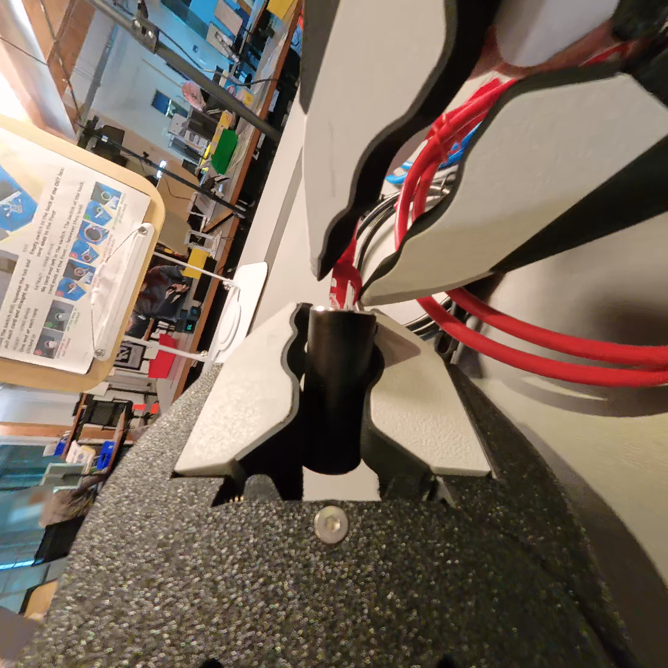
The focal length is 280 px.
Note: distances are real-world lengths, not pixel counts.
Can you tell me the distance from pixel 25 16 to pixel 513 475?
15.958 feet

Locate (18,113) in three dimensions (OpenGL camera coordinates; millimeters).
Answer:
(-4001, 2804, -3559)

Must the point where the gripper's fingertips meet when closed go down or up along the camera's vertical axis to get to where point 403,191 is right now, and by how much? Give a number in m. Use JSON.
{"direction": "up", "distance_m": 0.065}

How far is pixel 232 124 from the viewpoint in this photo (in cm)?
209.2

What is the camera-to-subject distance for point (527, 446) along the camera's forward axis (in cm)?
6.7

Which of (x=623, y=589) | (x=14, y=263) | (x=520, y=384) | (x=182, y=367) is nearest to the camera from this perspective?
(x=623, y=589)

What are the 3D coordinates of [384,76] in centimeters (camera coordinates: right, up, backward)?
(1.1, 5.7, -6.2)

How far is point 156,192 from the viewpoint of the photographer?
42.2 centimetres

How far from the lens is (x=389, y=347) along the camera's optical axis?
10.0cm

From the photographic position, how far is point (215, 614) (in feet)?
0.13

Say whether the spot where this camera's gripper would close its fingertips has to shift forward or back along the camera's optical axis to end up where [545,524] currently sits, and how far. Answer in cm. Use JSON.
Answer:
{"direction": "back", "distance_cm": 9.0}

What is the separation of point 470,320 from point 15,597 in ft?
23.72

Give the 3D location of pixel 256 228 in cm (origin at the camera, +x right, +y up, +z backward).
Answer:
(-14.7, 20.2, -53.6)

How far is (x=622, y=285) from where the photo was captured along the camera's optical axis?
0.361 feet

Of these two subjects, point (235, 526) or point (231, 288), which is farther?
point (231, 288)

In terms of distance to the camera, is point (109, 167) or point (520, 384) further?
point (109, 167)

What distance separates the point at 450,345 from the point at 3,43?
5329 millimetres

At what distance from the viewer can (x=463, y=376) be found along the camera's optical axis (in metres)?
0.09

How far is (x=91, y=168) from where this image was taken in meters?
0.39

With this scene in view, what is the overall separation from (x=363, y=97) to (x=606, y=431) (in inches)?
5.33

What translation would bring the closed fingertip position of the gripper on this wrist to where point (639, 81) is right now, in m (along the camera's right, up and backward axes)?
(0.052, 0.032, 0.096)

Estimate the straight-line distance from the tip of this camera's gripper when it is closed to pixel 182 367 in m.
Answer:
1.65

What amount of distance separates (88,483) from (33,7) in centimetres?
633.7

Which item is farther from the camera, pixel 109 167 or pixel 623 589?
pixel 109 167

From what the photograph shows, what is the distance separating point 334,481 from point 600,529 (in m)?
0.14

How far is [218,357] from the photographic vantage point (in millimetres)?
479

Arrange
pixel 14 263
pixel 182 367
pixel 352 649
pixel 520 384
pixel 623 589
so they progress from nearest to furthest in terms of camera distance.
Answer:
pixel 352 649 → pixel 623 589 → pixel 520 384 → pixel 14 263 → pixel 182 367
